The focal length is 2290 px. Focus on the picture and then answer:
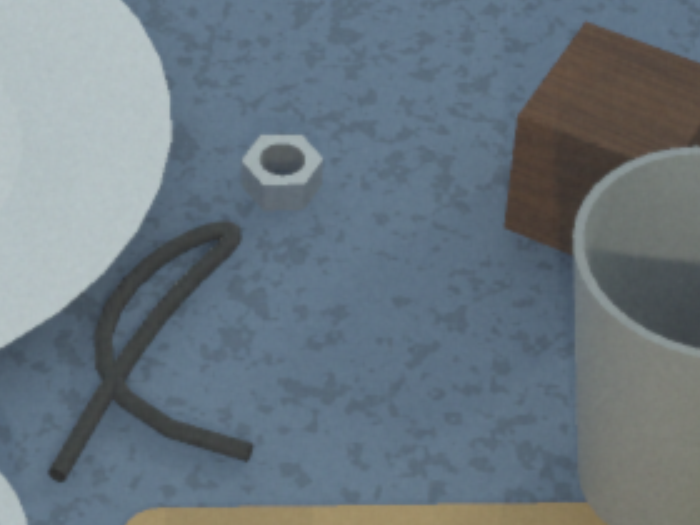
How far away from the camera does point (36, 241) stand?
0.803 metres

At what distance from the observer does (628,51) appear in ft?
2.664

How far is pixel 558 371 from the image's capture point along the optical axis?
784 mm

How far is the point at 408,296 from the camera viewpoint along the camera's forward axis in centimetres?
80.5
